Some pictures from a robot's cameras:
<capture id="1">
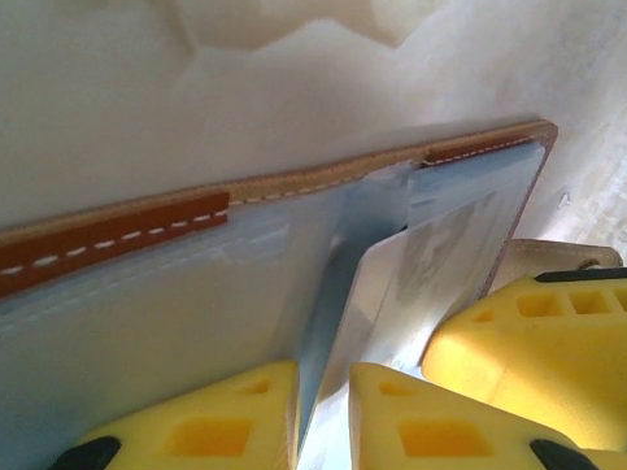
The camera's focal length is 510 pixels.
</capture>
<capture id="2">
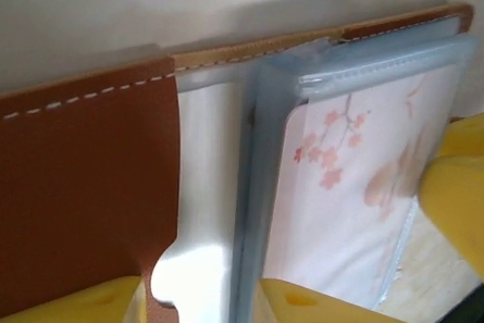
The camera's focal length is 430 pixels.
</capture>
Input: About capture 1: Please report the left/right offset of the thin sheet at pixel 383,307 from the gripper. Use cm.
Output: 1.1 cm right
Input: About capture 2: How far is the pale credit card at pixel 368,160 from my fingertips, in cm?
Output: approximately 5.0 cm
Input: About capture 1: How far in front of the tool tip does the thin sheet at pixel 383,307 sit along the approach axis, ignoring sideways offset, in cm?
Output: approximately 0.7 cm
